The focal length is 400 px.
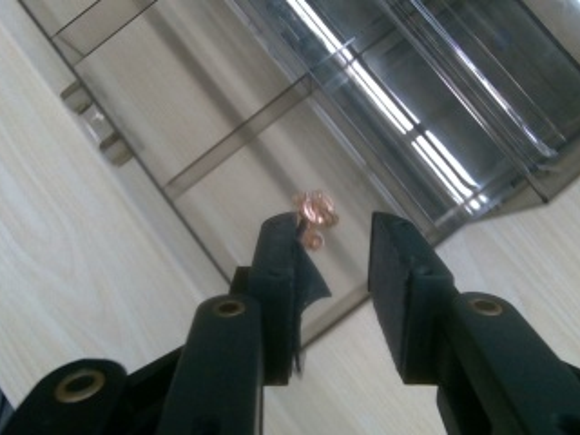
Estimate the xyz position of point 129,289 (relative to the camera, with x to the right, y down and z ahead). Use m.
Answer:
(-0.088, 0.039, 0.219)

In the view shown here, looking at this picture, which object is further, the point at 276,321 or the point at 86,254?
the point at 86,254

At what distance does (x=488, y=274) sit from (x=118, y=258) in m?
0.207

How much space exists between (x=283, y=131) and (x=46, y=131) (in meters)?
0.136

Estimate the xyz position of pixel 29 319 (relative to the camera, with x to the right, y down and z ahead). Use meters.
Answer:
(-0.141, 0.056, 0.216)

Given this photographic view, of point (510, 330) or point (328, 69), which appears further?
point (328, 69)

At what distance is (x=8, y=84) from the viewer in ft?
0.755

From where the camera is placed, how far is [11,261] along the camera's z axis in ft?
0.720

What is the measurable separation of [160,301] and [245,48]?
0.154 m

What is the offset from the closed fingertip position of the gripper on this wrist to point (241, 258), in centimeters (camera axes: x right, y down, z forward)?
(-3.8, 1.6, 10.8)

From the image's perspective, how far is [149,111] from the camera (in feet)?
0.750

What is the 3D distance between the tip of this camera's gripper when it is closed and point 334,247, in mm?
110

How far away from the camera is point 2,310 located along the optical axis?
216mm

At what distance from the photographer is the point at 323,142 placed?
8.92 inches

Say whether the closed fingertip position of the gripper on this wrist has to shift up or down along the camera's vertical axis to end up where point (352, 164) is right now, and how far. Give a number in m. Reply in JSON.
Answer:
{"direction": "up", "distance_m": 0.037}

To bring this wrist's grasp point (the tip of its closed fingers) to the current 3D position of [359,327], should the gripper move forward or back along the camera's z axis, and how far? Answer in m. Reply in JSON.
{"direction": "forward", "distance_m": 0.105}

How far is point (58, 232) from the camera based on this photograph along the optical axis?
0.222 meters

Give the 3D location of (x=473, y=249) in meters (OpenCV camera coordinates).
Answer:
(0.104, 0.018, 0.220)

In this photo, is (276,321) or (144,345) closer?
(276,321)

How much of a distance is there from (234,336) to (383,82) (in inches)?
8.07

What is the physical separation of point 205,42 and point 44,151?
0.112 m

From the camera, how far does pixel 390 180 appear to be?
22.4cm

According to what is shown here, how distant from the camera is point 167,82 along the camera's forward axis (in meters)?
0.230

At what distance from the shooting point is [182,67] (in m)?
0.231

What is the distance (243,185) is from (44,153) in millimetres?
115
